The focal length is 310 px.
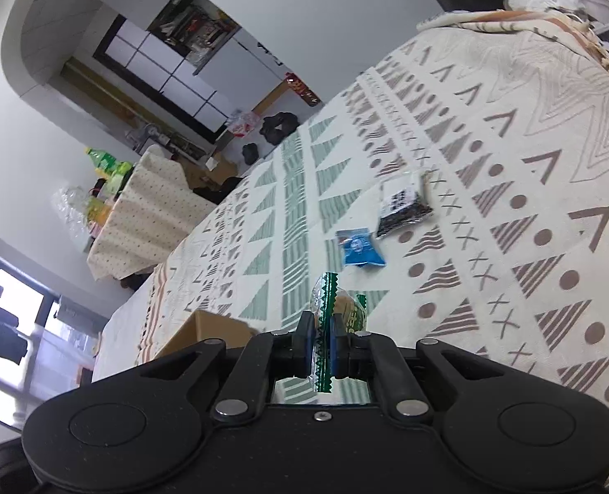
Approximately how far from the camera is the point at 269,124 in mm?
2048

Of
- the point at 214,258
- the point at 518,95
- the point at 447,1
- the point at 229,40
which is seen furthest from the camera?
the point at 229,40

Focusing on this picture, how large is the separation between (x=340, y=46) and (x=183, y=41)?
2.067 meters

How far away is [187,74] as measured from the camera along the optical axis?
272.2cm

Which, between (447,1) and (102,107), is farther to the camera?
(102,107)

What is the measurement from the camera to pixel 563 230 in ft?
0.588

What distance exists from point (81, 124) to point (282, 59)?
1.374 meters

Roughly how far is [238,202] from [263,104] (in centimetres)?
223.5

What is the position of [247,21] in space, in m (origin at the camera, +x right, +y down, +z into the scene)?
(-0.288, -1.071, 1.156)

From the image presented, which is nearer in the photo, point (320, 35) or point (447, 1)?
point (447, 1)

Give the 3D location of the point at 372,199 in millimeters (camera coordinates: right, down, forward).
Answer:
(84, -59, 376)

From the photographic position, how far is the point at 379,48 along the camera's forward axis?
1290 mm

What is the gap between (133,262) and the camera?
105.3 centimetres

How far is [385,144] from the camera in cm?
40.8

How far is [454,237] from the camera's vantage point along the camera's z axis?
26.4 cm

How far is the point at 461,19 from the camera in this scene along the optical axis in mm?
375

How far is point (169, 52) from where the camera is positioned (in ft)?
8.177

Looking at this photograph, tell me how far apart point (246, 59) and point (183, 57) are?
2.738ft

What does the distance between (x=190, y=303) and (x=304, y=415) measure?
641 millimetres

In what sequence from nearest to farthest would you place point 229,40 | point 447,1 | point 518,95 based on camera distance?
point 518,95 < point 447,1 < point 229,40

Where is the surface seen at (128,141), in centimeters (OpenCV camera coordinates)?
(-181.9, -106.3, 264.2)

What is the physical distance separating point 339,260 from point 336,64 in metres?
1.384

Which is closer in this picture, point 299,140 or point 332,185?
point 332,185
